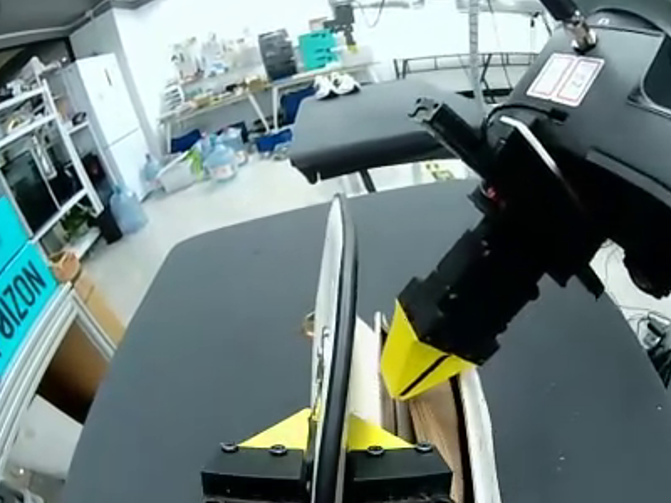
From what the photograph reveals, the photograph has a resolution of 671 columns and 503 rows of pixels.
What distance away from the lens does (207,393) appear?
37.7 centimetres

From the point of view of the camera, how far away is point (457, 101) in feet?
4.046

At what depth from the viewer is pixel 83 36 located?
3.050 meters

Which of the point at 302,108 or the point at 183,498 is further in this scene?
the point at 302,108

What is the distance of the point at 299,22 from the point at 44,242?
3.786 m

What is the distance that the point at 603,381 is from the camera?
270 millimetres

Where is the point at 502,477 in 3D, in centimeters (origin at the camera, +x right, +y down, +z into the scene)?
(14.4, 18.5, 23.1)

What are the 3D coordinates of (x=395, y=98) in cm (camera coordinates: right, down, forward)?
(26.7, -69.5, 148.4)

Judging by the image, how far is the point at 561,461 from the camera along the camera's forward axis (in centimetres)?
22.3

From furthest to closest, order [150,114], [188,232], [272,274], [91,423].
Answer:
[150,114]
[188,232]
[272,274]
[91,423]

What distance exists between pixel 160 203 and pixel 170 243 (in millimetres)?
1235

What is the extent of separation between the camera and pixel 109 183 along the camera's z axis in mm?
3161

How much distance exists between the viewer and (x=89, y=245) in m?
2.954

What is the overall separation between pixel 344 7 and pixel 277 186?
2106 mm

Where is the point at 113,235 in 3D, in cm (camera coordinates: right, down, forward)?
(-222.8, -21.4, 308.3)

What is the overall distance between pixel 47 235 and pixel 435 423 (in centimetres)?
376.8

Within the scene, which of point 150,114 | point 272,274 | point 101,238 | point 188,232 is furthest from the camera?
point 150,114

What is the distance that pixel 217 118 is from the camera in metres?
4.141

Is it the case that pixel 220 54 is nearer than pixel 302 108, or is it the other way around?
pixel 302 108

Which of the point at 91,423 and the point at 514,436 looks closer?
the point at 514,436

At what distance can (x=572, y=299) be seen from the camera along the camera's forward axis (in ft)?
1.215

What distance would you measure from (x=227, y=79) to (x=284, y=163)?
5.638 ft

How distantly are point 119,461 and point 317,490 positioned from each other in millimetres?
382
